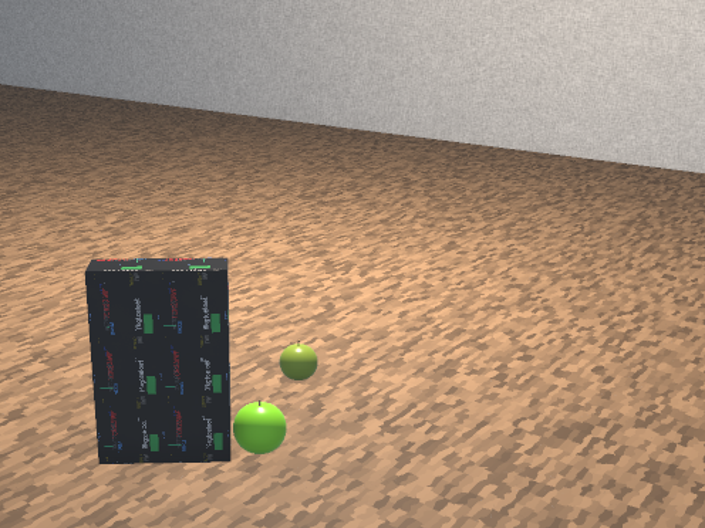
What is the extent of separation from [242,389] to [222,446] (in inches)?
9.34

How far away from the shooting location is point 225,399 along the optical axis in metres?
1.210

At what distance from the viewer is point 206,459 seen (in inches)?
48.62

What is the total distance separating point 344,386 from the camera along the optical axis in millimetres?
1490

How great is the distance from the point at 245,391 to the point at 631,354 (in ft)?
2.354

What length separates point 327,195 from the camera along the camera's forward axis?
280.7cm

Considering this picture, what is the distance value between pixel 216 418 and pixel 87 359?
444 mm

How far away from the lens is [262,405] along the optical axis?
125.8 cm

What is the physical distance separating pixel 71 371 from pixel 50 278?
20.61 inches

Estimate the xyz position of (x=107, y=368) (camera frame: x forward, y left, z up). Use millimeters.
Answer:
(1176, 331, -141)

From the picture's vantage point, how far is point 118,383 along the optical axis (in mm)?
1184

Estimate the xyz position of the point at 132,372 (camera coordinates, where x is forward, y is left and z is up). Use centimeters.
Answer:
(118.2, 29.7, -14.8)

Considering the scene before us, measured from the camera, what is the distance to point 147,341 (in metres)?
1.170

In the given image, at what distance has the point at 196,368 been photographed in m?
1.191

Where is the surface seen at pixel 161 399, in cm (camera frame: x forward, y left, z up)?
(119.9, 26.2, -18.7)

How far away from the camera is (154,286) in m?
1.148
